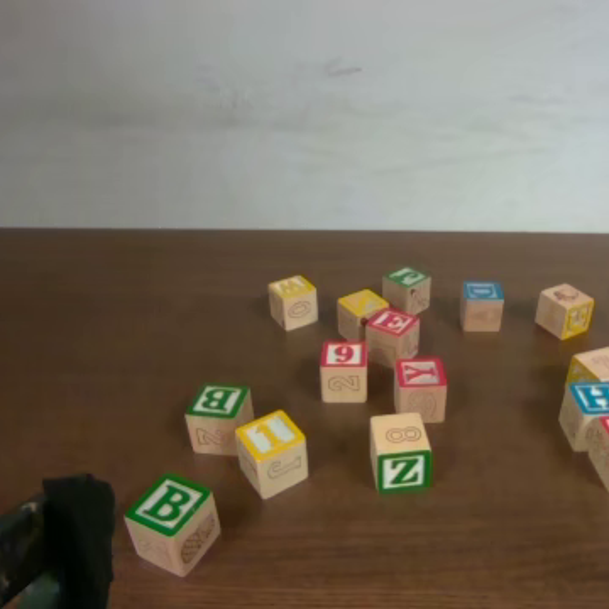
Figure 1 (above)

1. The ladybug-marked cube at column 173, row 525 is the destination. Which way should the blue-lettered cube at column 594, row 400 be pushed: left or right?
left
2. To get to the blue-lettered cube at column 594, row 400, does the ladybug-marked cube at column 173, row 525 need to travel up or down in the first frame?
up
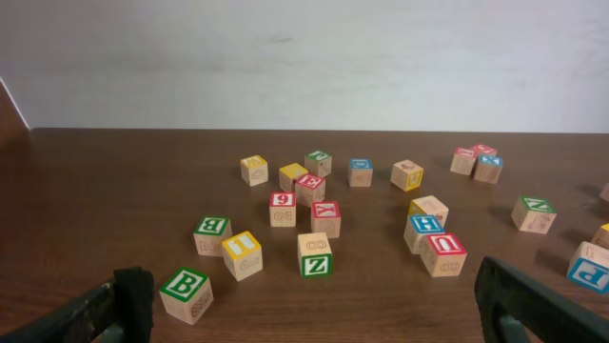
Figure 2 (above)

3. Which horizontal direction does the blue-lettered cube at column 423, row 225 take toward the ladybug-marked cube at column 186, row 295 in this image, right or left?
left
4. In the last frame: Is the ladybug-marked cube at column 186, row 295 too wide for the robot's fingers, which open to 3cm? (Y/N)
Y
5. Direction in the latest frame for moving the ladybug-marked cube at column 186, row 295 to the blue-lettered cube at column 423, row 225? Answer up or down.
up
